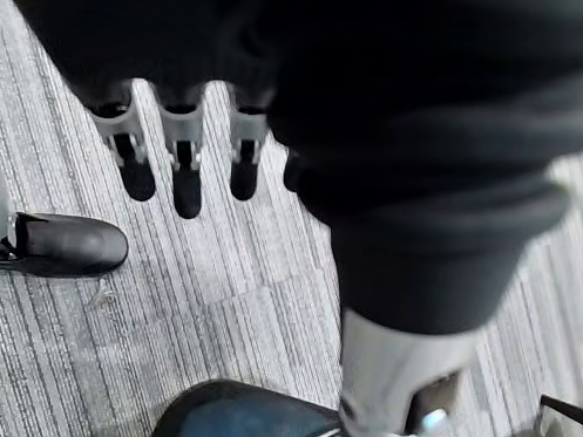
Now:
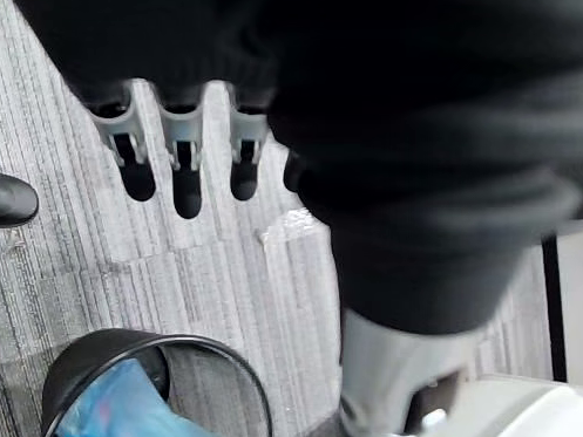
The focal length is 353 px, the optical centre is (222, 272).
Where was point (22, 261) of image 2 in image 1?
[113, 311]
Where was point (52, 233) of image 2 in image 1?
[142, 277]
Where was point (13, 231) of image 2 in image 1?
[103, 279]
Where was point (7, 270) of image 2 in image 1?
[98, 321]
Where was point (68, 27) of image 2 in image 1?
on the gripper
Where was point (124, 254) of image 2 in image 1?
[217, 293]
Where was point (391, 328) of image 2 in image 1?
on the gripper
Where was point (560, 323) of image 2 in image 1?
out of view
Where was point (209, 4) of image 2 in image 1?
on the gripper
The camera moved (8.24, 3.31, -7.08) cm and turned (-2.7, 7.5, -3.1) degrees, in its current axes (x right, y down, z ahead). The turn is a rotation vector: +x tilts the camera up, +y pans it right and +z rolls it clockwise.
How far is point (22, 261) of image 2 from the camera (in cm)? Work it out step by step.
Match in image 1: (113, 311)
Lens distortion: small
Corrected for the turn = (113, 311) rotated by (2.7, -7.5, 3.1) degrees = (59, 288)
Parallax in x = 59 − 22 = 37 px
Pixels from centre = 59 − 222 = -163 px
Depth = (focal length × move right − pixels from centre × move ahead) / parallax = (353 × 8.24 − (-163) × (-7.08)) / 37 = (2908.72 − 1154.04) / 37 = 1754.68 / 37 = 47.4 cm
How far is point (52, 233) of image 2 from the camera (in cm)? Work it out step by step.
Match in image 1: (142, 277)
Lens distortion: small
Corrected for the turn = (142, 277) rotated by (2.7, -7.5, 3.1) degrees = (92, 254)
Parallax in x = 92 − 52 = 40 px
Pixels from centre = 92 − 222 = -130 px
Depth = (focal length × move right − pixels from centre × move ahead) / parallax = (353 × 8.24 − (-130) × (-7.08)) / 40 = (2908.72 − 920.4) / 40 = 1988.32 / 40 = 49.7 cm
